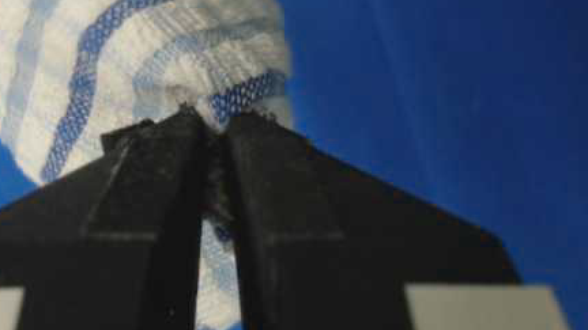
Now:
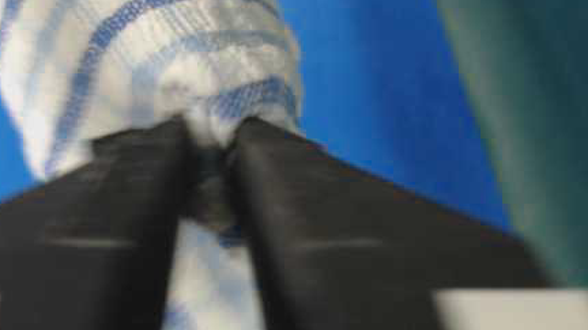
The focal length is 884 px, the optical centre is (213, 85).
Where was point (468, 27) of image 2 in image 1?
out of view
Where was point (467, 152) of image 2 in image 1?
out of view
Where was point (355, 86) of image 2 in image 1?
out of view
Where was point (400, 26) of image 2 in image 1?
out of view
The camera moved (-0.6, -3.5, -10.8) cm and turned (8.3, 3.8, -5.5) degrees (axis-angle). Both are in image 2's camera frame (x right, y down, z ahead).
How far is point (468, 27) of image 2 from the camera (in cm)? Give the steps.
In image 1: out of view, so can't triangulate
Estimated depth ~ 64.6 cm
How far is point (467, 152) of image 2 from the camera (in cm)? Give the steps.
In image 1: out of view, so can't triangulate
Estimated depth ~ 64.6 cm
